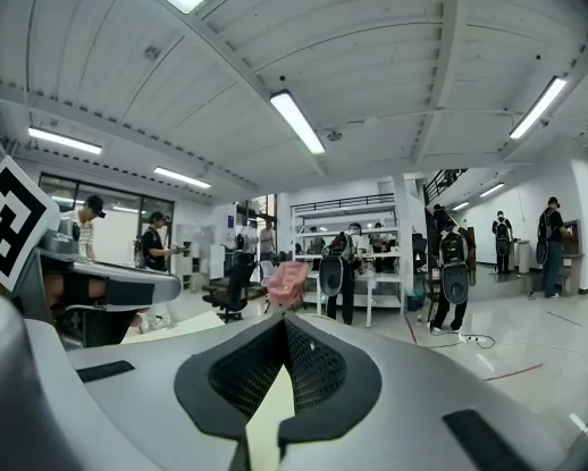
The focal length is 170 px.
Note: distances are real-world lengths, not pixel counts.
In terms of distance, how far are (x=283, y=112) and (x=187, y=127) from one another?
1448 mm

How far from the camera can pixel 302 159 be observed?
3.067m

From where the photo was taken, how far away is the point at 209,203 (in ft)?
16.049

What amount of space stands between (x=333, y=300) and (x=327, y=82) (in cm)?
249.4

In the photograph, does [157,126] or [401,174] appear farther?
[401,174]

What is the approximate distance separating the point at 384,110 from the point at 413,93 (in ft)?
1.396

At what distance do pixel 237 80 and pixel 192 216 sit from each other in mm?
4270

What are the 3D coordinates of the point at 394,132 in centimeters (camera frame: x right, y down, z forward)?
(152.0, -153.7, 214.0)

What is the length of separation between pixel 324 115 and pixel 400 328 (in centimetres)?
293.0

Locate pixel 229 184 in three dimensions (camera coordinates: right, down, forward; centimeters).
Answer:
(-160.4, -128.7, 402.1)

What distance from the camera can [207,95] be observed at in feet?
4.697

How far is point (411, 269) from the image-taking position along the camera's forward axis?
2615mm

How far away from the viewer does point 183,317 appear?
2326mm

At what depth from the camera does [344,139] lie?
241.8cm

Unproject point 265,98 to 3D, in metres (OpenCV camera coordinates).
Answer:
(-0.273, -1.359, 1.402)

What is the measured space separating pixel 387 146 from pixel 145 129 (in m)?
3.793

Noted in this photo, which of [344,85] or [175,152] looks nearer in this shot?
[344,85]

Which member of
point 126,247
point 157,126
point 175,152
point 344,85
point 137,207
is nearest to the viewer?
point 344,85

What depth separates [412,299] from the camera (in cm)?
243.1

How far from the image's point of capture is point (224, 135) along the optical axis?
2.192m

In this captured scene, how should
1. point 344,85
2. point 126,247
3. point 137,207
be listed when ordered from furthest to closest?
1. point 137,207
2. point 126,247
3. point 344,85

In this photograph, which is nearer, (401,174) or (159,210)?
(401,174)

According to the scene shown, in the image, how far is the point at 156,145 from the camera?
1973mm
